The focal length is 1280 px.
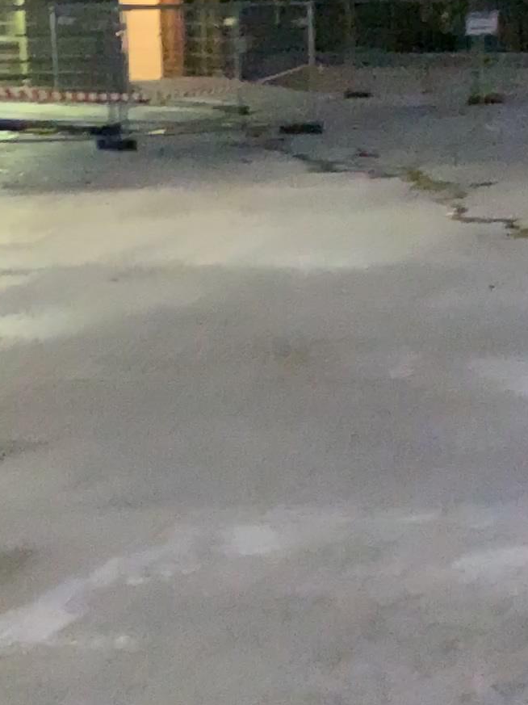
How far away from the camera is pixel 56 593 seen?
3514 millimetres

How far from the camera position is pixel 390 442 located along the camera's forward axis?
4687 millimetres

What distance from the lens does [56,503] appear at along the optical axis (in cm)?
417

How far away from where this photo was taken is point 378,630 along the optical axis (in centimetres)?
324

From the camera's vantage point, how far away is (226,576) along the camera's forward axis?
3.60 metres
